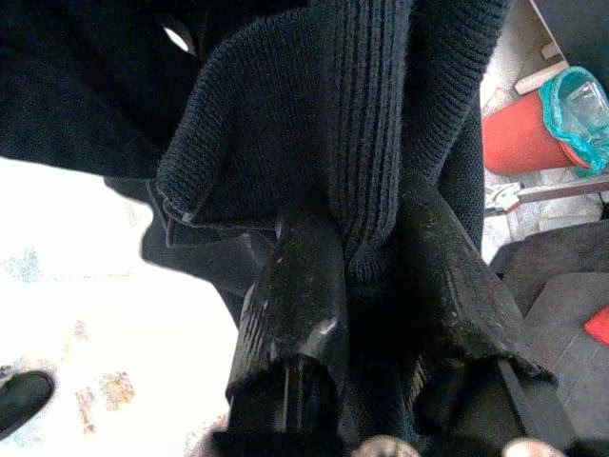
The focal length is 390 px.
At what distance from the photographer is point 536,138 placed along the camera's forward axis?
94.8 cm

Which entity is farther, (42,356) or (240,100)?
(42,356)

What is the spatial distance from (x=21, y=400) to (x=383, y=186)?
2.466 ft

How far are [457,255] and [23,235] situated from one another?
0.76 m

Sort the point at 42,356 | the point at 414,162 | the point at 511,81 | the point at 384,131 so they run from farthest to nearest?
1. the point at 511,81
2. the point at 42,356
3. the point at 414,162
4. the point at 384,131

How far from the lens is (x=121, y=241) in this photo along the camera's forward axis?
27.55 inches

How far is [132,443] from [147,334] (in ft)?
0.61

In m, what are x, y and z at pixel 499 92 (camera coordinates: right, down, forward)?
(0.600, -0.413, 1.196)

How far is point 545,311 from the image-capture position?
2.721ft

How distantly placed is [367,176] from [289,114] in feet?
0.11

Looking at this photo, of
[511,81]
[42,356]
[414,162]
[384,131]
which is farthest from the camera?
[511,81]

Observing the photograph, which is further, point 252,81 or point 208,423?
point 208,423

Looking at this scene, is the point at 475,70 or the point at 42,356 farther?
the point at 42,356

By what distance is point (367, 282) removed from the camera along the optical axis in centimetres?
7.2

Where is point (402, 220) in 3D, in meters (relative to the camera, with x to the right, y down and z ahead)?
(0.018, -0.001, 0.070)

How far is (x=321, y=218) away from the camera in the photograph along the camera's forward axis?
7.0 centimetres

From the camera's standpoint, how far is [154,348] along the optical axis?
712 mm

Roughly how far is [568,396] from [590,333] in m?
0.13

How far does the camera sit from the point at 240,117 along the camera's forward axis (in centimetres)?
9.0

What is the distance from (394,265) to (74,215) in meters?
0.73

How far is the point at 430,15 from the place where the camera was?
0.07 m

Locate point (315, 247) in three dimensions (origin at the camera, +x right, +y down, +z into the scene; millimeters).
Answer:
(2, 3, 63)

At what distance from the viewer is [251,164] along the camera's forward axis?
0.10 metres
